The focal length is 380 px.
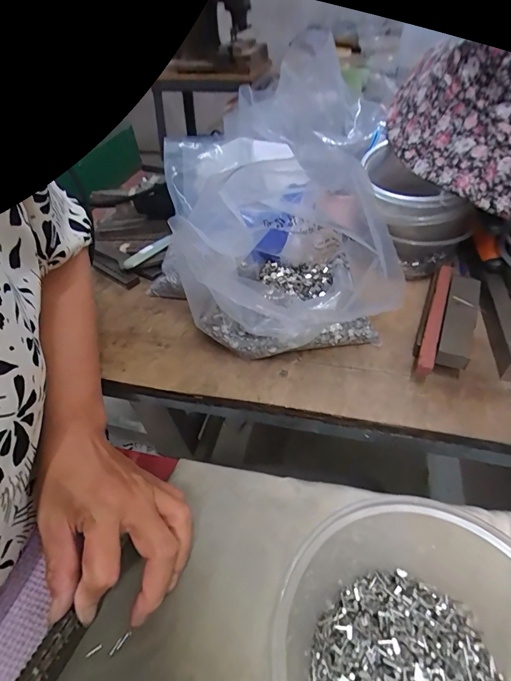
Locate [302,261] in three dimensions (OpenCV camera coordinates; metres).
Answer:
(0.050, -0.085, 0.409)

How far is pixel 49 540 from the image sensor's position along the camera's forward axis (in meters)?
0.242

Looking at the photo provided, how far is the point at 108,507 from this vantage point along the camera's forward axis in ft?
0.763

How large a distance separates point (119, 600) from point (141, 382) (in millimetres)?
162

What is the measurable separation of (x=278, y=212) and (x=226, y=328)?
118 mm

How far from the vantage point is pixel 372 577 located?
0.791ft

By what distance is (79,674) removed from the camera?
0.722 feet

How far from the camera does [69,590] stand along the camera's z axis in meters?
0.237

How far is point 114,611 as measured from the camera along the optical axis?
24.3cm

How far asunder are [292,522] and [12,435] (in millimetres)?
191

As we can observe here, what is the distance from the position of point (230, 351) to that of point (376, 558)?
0.200m

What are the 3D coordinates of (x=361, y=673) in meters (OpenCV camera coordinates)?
(0.058, 0.183, 0.210)

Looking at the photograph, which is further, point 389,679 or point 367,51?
point 367,51

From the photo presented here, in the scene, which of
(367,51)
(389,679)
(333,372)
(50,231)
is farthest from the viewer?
(367,51)

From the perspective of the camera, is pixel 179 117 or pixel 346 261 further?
pixel 179 117

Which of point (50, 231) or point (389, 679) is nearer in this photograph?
point (389, 679)

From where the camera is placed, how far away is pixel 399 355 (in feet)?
1.157

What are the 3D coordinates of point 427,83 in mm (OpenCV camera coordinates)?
(163, -243, 361)

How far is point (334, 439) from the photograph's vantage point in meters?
0.416

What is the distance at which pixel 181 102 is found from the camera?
1.652 meters

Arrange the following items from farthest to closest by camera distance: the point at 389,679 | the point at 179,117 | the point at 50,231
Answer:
the point at 179,117 → the point at 50,231 → the point at 389,679

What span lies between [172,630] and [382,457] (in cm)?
23.8

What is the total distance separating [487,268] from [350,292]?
0.159m
